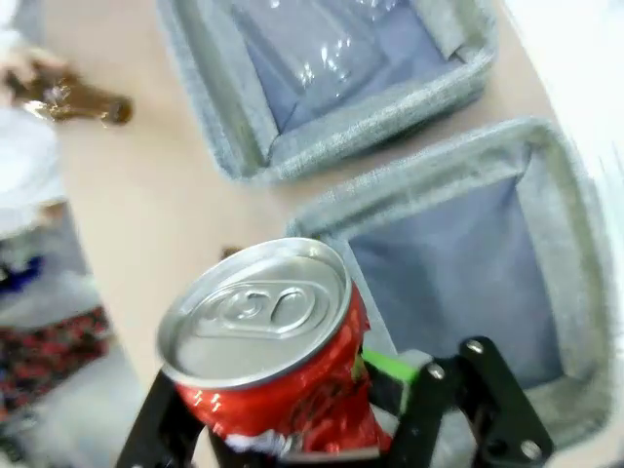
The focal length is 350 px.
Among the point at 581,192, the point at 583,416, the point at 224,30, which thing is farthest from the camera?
the point at 224,30

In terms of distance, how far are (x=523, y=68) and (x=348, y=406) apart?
1.020 ft

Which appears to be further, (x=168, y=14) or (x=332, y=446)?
(x=168, y=14)

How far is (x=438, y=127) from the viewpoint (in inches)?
11.27

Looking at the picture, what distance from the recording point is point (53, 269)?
1.990 metres

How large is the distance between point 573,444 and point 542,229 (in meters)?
0.206

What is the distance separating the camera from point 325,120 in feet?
1.006

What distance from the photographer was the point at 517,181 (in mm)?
266

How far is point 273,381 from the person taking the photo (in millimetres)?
83

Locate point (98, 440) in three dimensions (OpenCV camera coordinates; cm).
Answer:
(-171.1, 161.3, 214.5)

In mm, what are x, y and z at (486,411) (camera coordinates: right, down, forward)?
(50, 50, 85)

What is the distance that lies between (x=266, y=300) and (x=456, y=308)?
249 mm

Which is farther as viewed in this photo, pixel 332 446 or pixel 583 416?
pixel 583 416

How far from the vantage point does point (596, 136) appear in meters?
0.238

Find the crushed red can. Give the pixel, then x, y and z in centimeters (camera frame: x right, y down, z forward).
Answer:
[262, 340], at (-1.3, 2.7, 9.3)

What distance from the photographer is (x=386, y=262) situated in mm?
315

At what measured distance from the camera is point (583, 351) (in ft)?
0.830

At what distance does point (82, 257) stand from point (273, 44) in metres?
2.097
